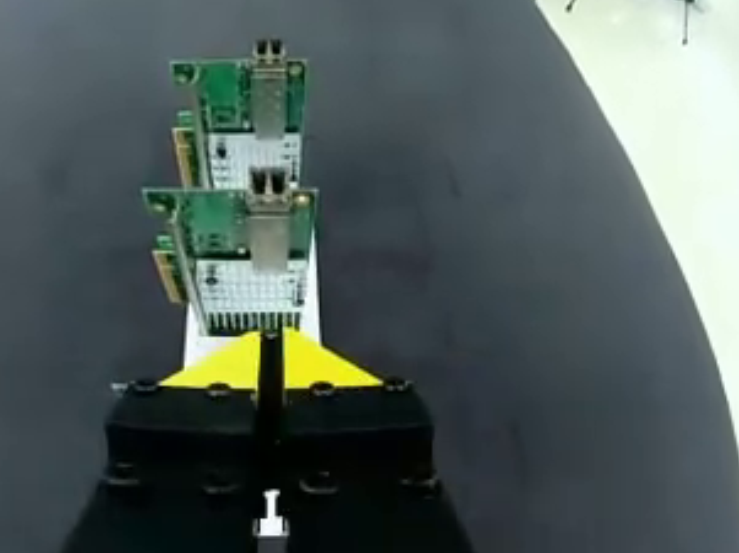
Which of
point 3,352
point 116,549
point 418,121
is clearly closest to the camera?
point 116,549

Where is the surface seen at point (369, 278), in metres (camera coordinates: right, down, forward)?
(0.000, 0.002, 0.336)

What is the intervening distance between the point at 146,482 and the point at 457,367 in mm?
250

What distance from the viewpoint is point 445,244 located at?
35.5 centimetres

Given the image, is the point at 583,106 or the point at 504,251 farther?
the point at 583,106

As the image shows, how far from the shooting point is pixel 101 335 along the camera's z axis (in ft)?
0.955

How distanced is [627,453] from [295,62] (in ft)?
0.996

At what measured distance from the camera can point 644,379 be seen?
318 millimetres

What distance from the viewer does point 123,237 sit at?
32.6cm

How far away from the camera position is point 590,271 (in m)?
0.357

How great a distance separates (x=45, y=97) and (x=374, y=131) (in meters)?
0.295

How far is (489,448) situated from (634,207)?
233 millimetres

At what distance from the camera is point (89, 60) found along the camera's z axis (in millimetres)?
403

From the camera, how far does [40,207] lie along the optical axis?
325mm

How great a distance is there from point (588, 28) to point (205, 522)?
236.3 centimetres

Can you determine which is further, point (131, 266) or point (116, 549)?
point (131, 266)

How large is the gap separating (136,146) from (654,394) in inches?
16.62

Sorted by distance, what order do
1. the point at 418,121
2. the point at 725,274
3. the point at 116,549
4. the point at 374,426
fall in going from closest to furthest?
the point at 116,549
the point at 374,426
the point at 418,121
the point at 725,274

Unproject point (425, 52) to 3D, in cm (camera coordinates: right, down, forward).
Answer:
(5.7, -20.6, 45.4)

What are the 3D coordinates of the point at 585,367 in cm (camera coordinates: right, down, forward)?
(14.2, 6.6, 32.1)

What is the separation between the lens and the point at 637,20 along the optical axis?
6.682 feet

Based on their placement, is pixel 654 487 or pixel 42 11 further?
pixel 42 11

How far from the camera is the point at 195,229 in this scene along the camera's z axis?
0.194 metres
